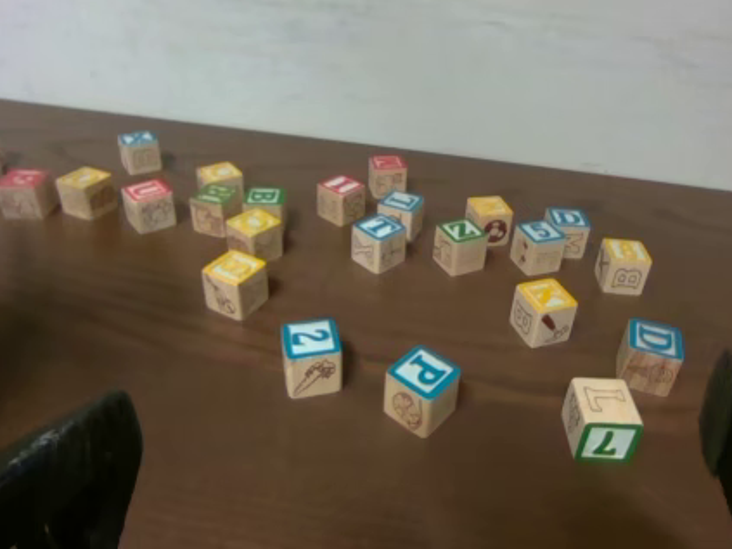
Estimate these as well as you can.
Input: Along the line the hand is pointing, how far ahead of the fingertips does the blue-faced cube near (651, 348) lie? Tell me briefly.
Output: 19.8 centimeters or so.
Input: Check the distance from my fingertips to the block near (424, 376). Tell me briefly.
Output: Roughly 20.2 centimeters.
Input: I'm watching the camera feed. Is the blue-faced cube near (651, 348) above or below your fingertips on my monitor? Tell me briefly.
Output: In the photo, the blue-faced cube near (651, 348) is above the fingertips.
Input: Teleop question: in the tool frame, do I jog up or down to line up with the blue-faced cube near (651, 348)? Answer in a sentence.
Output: You'd move down.
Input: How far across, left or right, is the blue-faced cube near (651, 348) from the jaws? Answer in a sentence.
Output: My estimate is 13.5 centimeters to the right.
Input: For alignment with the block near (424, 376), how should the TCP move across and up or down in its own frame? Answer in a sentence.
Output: You'd move 0.3 centimeters to the right and 11.8 centimeters down.
